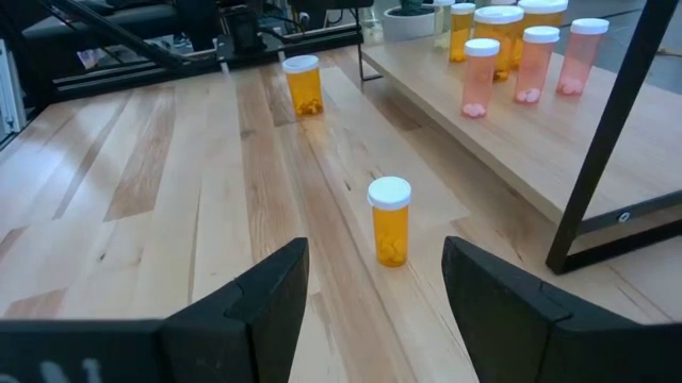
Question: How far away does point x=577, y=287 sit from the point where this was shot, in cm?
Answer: Roughly 22 centimeters from the viewpoint.

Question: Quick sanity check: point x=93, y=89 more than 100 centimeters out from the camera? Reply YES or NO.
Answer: NO.

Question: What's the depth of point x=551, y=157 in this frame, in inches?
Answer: I'd estimate 10 inches.

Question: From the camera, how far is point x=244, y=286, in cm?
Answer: 7 centimeters from the camera.

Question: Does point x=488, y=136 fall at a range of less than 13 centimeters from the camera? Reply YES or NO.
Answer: NO.

